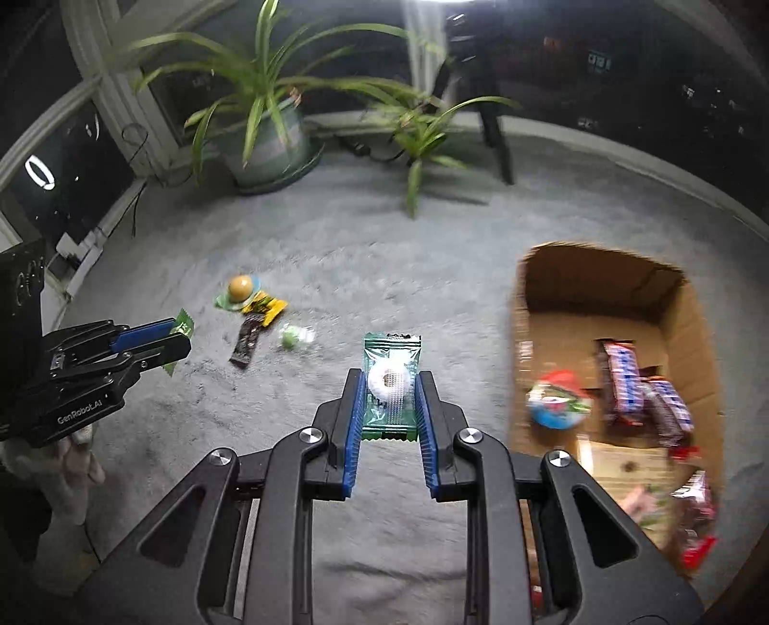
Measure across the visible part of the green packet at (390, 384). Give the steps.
True size ≈ 4.5 cm
Edges: (389, 438), (392, 333)
Size in pixels = √((392 - 389)² + (438 - 333)²) = 105 px
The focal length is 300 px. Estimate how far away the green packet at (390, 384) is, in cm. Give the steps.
Depth = focal length · true size / size in pixels = 300 · 4.5 / 105 = 12.9 cm
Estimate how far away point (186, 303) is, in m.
0.291
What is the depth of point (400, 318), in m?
0.241
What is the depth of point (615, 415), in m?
0.141
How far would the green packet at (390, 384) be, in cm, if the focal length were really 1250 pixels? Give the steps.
Depth = focal length · true size / size in pixels = 1250 · 4.5 / 105 = 53.6 cm
